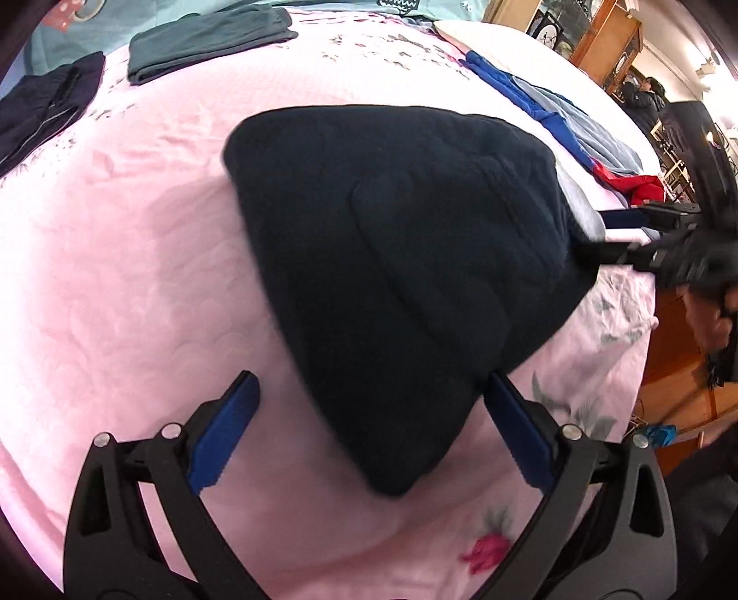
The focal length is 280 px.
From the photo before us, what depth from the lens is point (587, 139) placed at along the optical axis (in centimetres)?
36.8

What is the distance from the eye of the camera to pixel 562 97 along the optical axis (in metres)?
0.40

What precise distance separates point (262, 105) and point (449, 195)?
202mm

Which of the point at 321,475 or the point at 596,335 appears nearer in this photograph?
the point at 321,475

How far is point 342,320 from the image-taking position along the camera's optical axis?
10.0 centimetres

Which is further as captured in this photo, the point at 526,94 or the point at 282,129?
the point at 526,94

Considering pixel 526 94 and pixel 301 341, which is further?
pixel 526 94

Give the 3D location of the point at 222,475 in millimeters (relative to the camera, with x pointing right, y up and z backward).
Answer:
(-60, -74, -87)

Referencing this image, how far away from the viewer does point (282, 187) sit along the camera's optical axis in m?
0.11

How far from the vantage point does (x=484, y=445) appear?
11.5cm

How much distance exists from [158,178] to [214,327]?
0.12 m

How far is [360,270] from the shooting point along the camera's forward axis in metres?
0.10

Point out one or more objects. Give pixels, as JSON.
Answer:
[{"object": "pink quilted floral bedspread", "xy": [115, 276]}, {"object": "zipper", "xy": [50, 117]}]

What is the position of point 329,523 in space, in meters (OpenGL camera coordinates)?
(-0.016, -0.093, -0.087)

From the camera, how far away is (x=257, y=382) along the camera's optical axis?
10.5 centimetres

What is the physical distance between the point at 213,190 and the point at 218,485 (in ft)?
0.53

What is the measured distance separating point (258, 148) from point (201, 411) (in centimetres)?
11.5

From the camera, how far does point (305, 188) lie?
110mm
